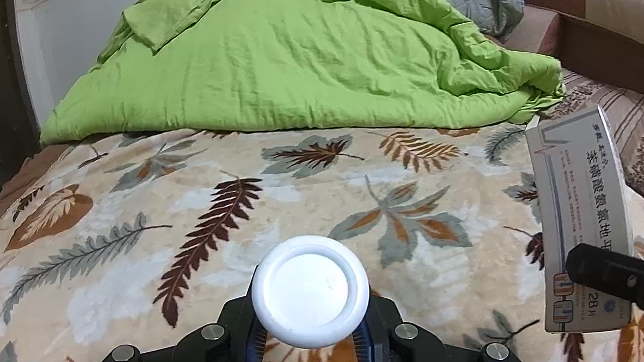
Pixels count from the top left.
The white bottle: how wide? [millimeters] It's about 29mm across.
Which of the white bottle and the rumpled green duvet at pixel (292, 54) is at the front, depth-wise? The white bottle, by the look of it.
What depth does the camera see the leaf-print blanket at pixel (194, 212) at? [millimeters] Around 338mm.
